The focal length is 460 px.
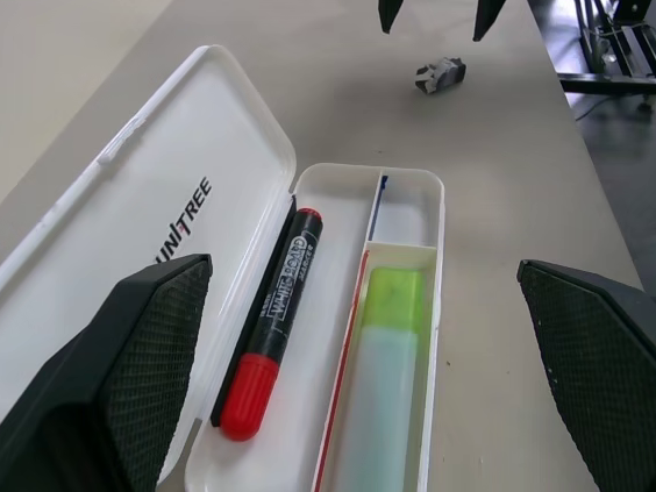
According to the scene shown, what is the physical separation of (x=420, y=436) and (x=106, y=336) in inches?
5.79

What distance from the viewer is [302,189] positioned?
278 millimetres

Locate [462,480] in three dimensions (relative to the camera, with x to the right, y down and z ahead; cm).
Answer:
(5.0, 8.8, 16.9)

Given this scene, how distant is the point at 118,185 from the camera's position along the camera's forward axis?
0.16 meters

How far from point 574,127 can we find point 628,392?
0.29 m

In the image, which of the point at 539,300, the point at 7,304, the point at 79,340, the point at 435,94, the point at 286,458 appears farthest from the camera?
the point at 435,94

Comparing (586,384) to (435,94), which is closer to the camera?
(586,384)

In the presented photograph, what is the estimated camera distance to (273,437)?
0.18 metres

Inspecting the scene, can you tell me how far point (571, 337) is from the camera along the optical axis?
8.1 cm

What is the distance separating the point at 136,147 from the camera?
167 millimetres

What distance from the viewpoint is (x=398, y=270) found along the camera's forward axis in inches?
8.95

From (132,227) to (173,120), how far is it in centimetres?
5.0

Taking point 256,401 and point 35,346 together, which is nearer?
point 35,346

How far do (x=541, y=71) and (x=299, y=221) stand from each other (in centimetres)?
25.4

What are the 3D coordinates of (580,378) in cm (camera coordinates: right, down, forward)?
(4.3, 2.3, 7.7)

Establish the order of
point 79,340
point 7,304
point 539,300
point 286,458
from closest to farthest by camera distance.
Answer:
point 79,340
point 539,300
point 7,304
point 286,458

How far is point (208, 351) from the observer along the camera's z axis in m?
0.19

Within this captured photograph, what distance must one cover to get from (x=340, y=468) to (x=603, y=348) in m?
0.13

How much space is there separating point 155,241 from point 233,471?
0.09 m

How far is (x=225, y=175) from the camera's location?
21.5 cm

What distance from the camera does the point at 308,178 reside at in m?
0.28

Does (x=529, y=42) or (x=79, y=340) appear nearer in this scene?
(x=79, y=340)

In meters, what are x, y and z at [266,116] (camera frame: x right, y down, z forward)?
(-0.033, -0.070, 0.249)
